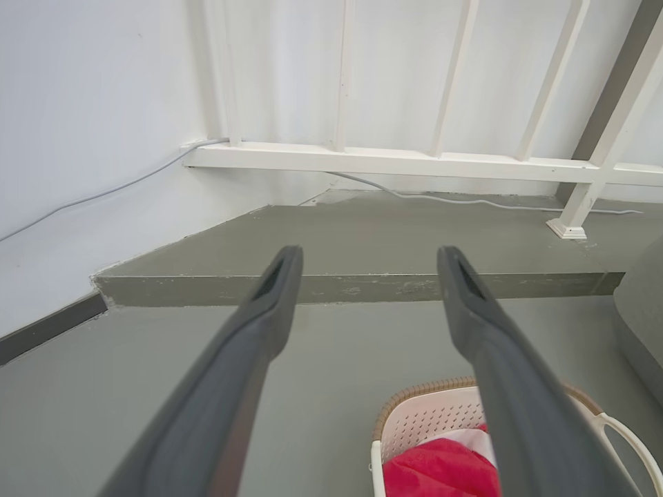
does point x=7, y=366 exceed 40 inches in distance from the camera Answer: no
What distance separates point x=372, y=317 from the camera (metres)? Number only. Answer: 0.661
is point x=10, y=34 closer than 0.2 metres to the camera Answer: no
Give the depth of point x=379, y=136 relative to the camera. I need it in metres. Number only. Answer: 0.882
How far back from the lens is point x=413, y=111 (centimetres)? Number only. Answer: 84.6
